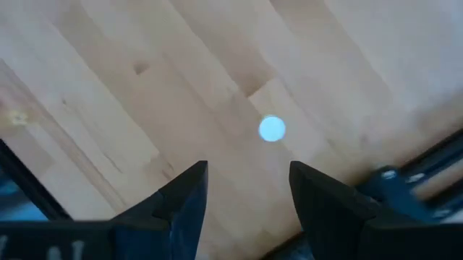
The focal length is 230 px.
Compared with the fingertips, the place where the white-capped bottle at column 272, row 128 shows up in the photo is higher.
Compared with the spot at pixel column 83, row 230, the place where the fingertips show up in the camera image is higher.
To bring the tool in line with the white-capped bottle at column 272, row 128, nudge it right.
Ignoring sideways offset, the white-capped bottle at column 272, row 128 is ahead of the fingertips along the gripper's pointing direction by 186 millimetres.
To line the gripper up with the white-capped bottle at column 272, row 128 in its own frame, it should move 43 millimetres right and 50 millimetres down.
